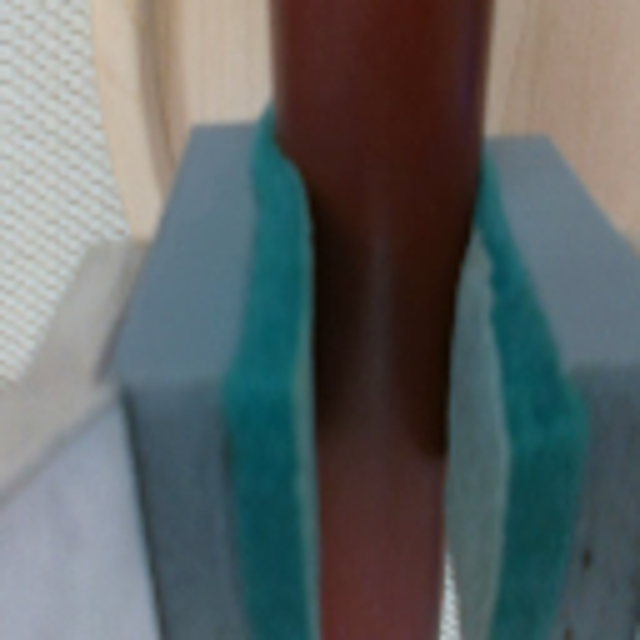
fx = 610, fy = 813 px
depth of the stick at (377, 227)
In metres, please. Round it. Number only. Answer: 0.07
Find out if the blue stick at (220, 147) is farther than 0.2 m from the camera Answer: blue stick not visible
